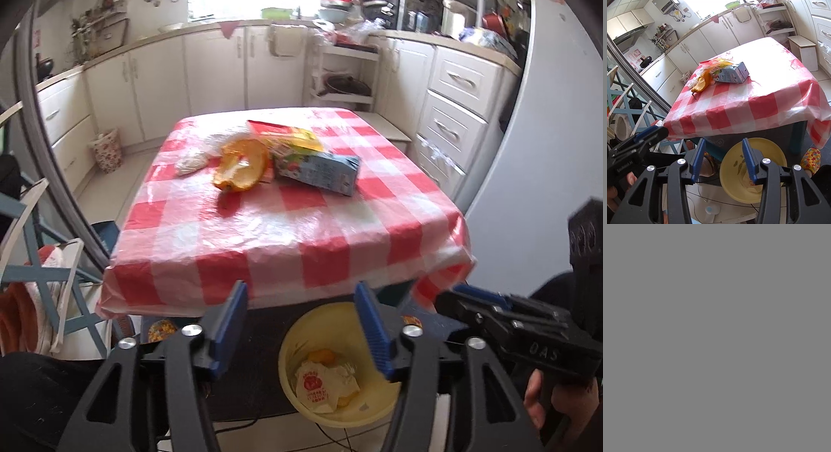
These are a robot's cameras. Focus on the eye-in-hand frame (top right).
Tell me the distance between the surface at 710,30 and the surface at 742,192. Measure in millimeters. 1616
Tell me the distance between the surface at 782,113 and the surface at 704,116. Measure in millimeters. 181
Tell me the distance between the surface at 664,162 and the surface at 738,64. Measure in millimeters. 457
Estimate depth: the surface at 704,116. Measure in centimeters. 26.5
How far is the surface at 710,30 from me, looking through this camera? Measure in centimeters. 110.7
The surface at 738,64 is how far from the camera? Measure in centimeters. 24.8
